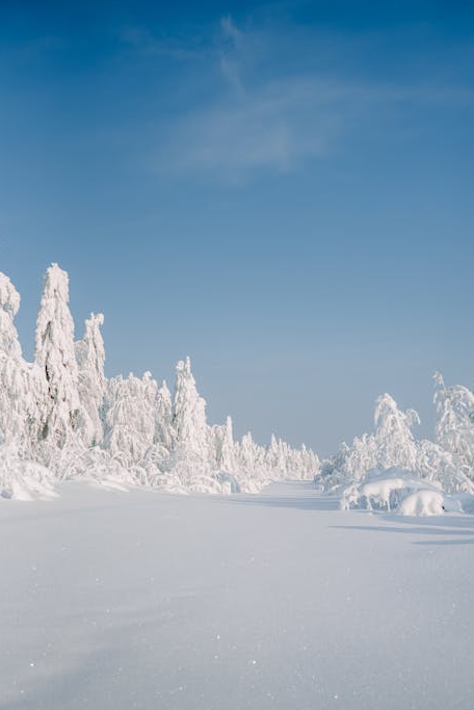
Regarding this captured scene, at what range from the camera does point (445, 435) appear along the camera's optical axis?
1621 centimetres

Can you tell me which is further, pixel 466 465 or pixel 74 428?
pixel 74 428

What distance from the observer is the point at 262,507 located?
11283 mm

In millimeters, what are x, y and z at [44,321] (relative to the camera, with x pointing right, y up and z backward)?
(-8698, 1498, -23855)

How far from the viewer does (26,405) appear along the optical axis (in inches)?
653

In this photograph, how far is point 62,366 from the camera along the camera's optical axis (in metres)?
23.9

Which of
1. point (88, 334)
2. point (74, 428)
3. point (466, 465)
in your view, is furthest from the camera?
point (88, 334)

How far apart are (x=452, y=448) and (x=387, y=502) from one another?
583 centimetres

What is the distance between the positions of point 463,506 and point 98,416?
24.3m

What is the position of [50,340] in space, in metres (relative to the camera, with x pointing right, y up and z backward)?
(-8.33, 0.65, -23.60)

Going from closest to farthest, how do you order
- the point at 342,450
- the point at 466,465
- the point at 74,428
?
the point at 466,465
the point at 74,428
the point at 342,450

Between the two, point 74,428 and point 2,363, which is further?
point 74,428

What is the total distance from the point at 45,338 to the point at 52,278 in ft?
9.48

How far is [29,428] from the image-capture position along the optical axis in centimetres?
2247

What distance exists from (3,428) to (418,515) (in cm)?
1284

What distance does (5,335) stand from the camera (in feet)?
54.3

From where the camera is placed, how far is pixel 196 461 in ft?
87.9

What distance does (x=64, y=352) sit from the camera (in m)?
24.2

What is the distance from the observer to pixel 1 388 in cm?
1629

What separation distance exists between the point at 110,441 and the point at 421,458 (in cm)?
2081

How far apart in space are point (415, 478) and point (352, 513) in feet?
8.68

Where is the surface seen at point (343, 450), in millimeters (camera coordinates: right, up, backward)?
(9901, -8895, -49004)

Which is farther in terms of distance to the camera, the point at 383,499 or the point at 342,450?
the point at 342,450
